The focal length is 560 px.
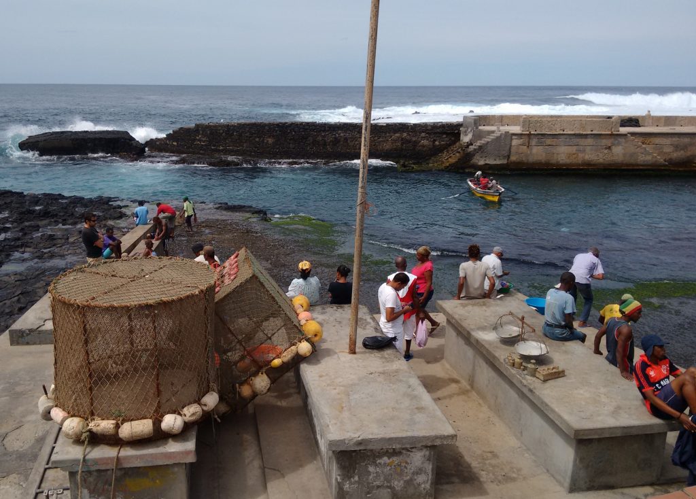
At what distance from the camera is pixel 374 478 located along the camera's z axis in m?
4.55

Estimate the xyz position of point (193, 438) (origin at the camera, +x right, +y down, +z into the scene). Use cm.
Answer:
(-124, 152, 445)

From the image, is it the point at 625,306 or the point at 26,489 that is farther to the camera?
the point at 625,306

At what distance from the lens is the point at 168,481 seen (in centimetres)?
439

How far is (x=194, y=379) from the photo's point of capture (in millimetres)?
4715

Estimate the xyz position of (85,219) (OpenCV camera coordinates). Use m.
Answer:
(-4.89, -0.55, 10.35)

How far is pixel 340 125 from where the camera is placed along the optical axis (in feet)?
134

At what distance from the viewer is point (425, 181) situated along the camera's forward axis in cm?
3297

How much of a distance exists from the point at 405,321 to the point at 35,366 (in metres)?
4.75

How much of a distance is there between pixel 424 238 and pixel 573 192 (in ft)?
45.1

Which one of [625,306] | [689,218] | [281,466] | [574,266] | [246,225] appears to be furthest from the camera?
[689,218]

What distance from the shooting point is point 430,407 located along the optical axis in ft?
15.9

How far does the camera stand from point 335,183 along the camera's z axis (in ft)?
107

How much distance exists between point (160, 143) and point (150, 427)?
4159 cm

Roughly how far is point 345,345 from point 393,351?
1.78 feet

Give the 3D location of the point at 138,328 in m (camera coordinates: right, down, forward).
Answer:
(-1.63, 0.62, 4.32)

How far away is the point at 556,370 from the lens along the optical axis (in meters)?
5.41

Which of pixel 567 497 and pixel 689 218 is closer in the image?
pixel 567 497

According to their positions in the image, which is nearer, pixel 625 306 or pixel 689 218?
pixel 625 306

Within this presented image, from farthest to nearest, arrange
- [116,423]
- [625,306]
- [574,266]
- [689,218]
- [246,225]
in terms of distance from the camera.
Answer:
[689,218], [246,225], [574,266], [625,306], [116,423]

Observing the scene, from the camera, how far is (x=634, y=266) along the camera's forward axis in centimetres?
1638

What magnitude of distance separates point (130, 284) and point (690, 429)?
4921mm

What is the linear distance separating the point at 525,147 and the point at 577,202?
828 cm
